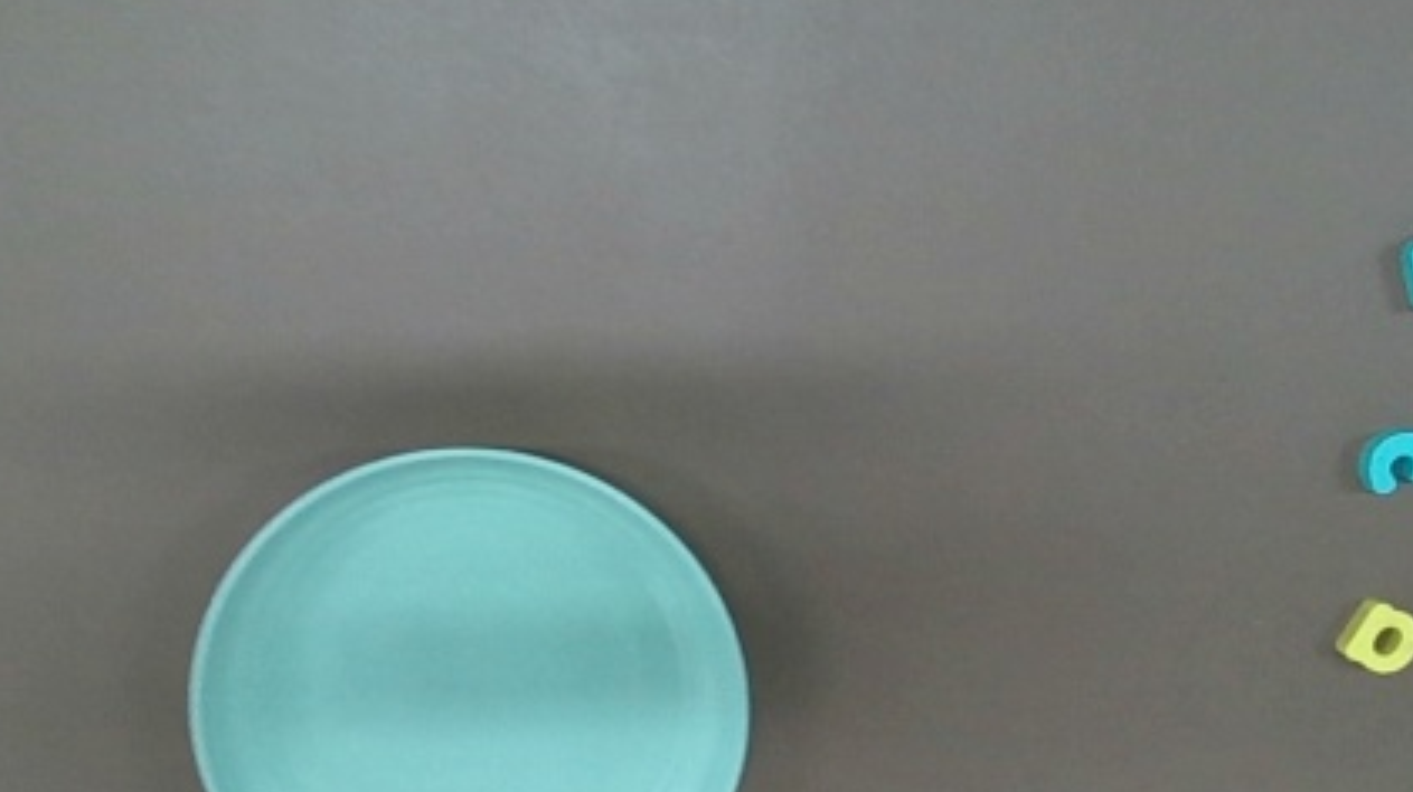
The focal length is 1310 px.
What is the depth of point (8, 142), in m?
0.437
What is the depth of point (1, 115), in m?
0.435
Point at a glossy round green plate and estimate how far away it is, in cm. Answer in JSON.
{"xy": [468, 693], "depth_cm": 48.0}
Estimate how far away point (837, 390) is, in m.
0.459
